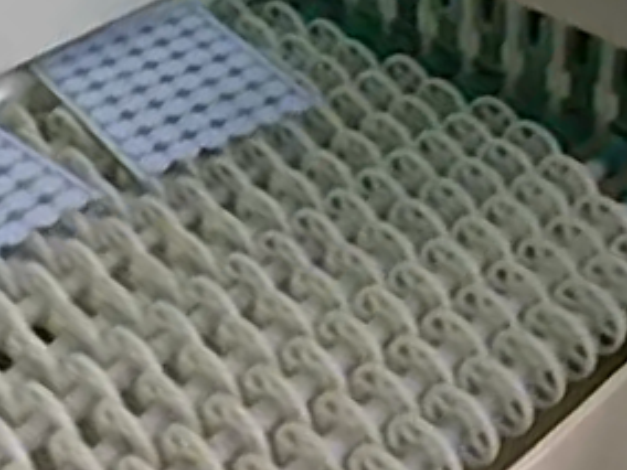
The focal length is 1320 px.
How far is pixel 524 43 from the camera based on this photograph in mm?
776

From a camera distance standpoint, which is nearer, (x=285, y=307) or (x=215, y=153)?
(x=285, y=307)

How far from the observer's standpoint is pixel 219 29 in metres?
0.85

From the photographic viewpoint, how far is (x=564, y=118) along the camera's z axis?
0.78 meters

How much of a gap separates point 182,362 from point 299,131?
178 mm

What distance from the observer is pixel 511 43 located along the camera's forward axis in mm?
785

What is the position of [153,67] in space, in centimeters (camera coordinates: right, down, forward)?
(-9.7, -10.2, 81.1)

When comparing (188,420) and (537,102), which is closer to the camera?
(188,420)

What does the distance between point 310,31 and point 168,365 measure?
0.30m

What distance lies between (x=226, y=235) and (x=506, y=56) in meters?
0.22

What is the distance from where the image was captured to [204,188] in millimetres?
725

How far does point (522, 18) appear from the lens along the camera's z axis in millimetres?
769

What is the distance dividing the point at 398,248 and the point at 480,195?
65 millimetres

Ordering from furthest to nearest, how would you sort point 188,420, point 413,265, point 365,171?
point 365,171 > point 413,265 > point 188,420

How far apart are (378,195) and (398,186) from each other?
0.042 feet

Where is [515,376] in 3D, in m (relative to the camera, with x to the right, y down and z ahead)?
(0.091, 0.064, 0.595)

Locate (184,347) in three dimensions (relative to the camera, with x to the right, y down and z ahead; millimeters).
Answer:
(-61, 53, 638)

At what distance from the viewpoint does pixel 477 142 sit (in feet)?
2.44

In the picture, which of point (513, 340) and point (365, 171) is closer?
point (513, 340)

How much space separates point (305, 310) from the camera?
647 millimetres

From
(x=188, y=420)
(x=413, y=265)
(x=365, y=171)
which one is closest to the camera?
(x=188, y=420)

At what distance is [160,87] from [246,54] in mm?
60

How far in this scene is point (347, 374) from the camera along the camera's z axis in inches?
24.00
